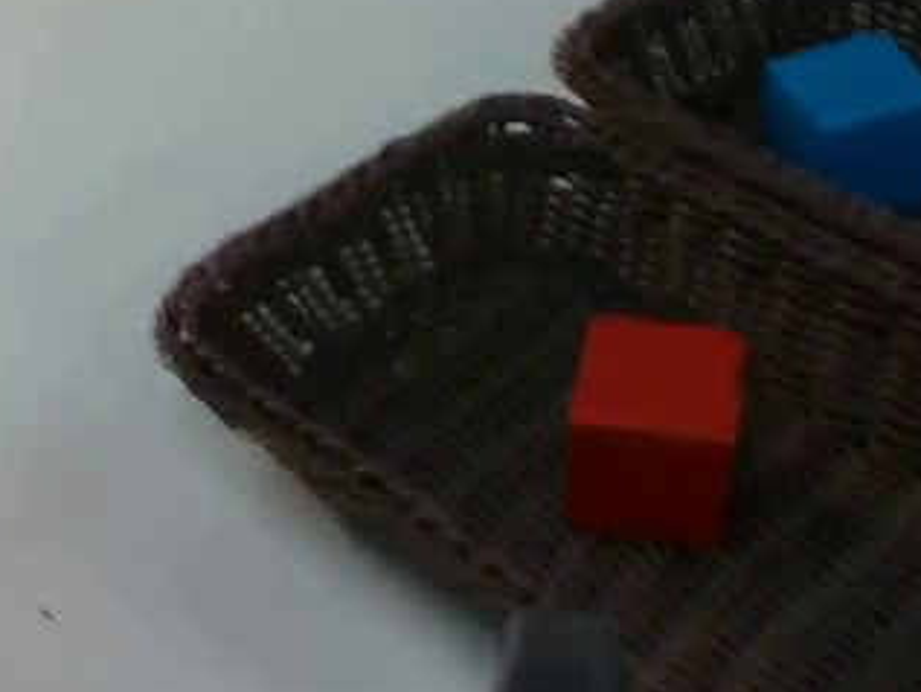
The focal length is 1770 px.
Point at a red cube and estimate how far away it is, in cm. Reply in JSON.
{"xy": [655, 417], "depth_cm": 52.9}
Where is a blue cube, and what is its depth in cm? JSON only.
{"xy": [855, 111], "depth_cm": 64.2}
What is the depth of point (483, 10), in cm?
84.0
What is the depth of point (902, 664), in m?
0.517
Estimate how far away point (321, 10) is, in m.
0.846
